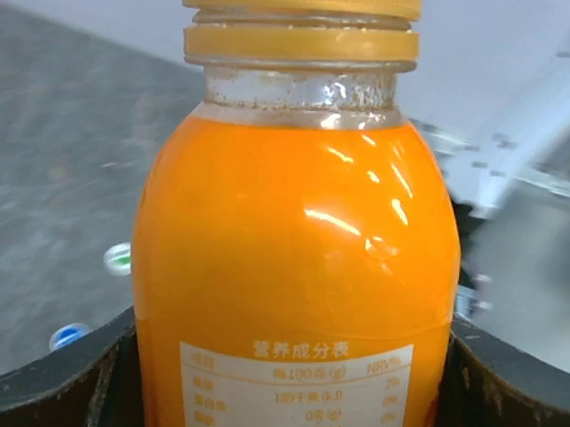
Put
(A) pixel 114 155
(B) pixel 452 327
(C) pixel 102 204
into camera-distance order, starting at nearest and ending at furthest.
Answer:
1. (B) pixel 452 327
2. (C) pixel 102 204
3. (A) pixel 114 155

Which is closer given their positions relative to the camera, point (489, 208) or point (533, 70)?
point (489, 208)

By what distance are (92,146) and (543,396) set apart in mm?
620

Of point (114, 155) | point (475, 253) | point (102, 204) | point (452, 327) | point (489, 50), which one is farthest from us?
point (489, 50)

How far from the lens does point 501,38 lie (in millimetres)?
687

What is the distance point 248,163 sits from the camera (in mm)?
77

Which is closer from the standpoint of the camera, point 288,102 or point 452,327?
point 288,102

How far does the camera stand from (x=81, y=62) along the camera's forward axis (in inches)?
27.96

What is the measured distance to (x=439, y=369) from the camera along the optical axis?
3.35 inches

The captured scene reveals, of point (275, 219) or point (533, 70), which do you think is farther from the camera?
point (533, 70)

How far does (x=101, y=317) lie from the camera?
0.48 metres

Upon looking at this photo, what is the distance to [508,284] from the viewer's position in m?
0.63

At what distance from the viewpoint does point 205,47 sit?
80mm

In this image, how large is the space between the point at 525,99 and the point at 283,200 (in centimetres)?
44.3

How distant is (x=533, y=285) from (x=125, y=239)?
0.51 meters

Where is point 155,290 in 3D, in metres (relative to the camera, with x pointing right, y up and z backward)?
(-0.021, -0.013, -0.083)

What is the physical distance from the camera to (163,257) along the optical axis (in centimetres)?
8.1

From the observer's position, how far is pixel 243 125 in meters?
0.08

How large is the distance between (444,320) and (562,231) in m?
0.74

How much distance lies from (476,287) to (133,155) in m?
0.45

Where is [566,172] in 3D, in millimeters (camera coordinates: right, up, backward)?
(447, 66, -789)

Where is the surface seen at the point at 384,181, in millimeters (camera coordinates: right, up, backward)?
(16, 5, -79)

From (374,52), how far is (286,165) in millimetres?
22
